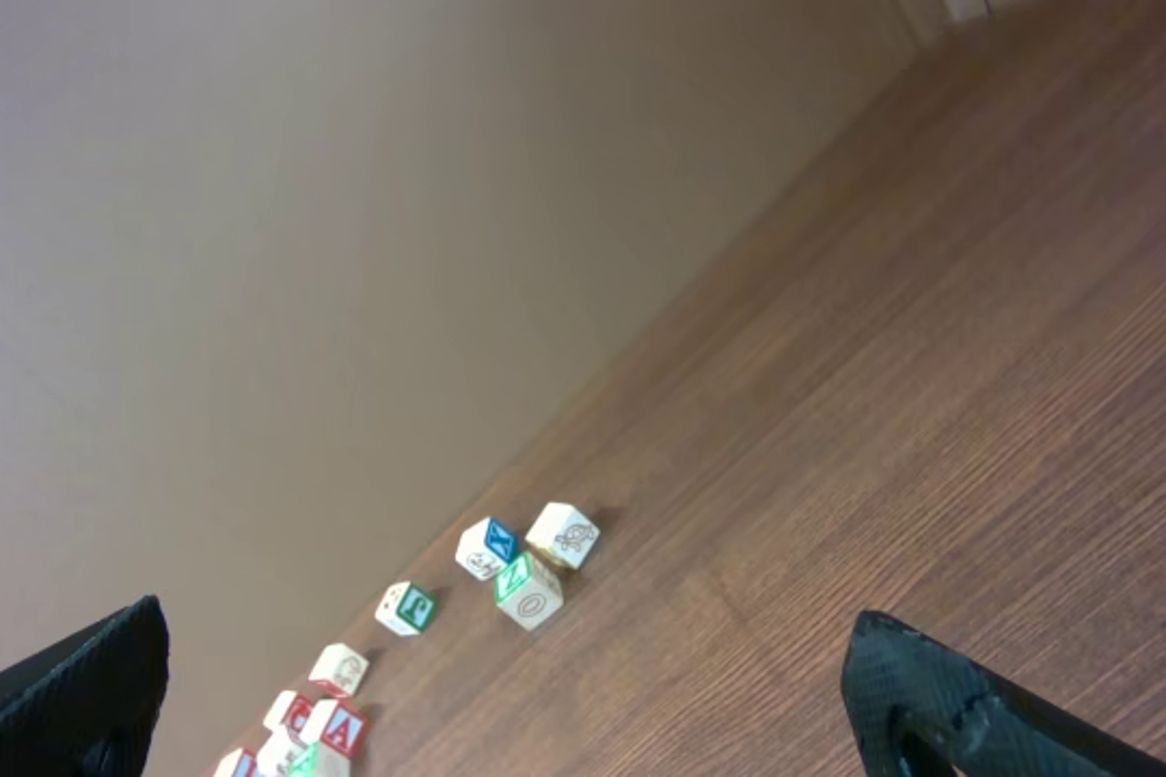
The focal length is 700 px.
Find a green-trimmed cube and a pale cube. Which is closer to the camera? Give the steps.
Green-trimmed cube: at (407, 611), depth ≈ 54.7 cm
Pale cube: at (525, 583), depth ≈ 42.9 cm
Depths: 42.9 < 54.7
Closer: pale cube
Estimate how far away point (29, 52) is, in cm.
50.1
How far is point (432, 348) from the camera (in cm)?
61.3
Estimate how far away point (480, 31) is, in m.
0.551
